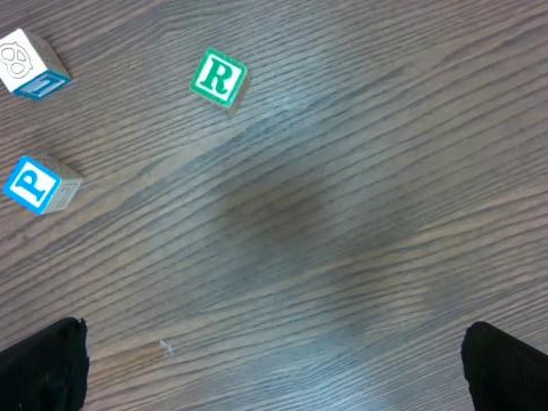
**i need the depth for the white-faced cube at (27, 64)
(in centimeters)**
23.7 cm

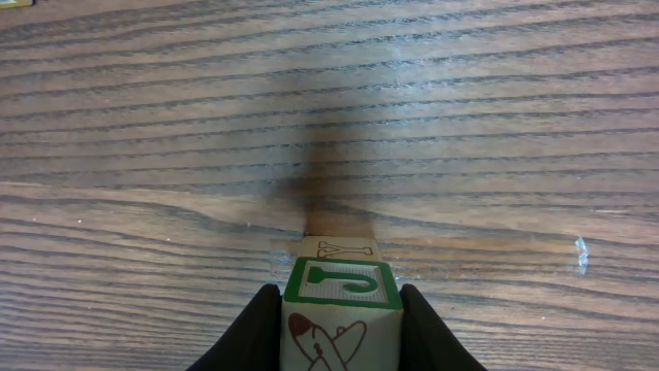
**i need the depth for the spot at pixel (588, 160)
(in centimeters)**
13.2 cm

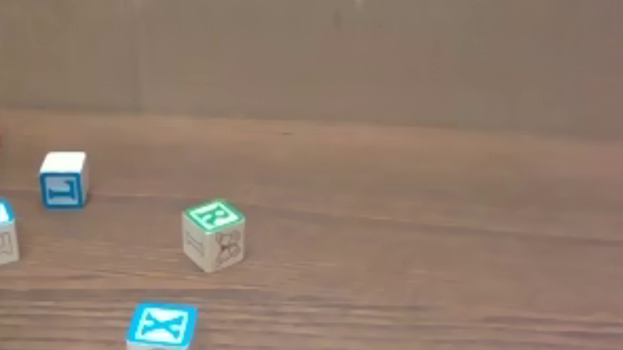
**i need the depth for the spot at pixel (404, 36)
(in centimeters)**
59.8 cm

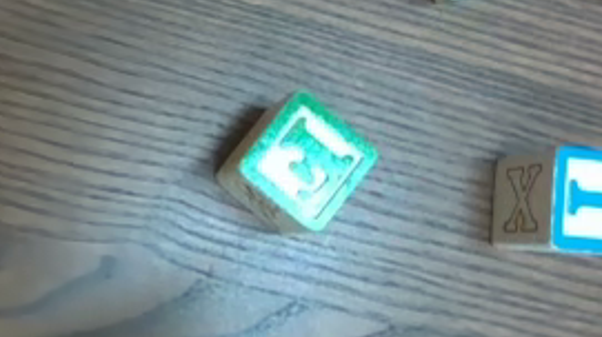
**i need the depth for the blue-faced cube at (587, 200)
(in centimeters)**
23.2 cm

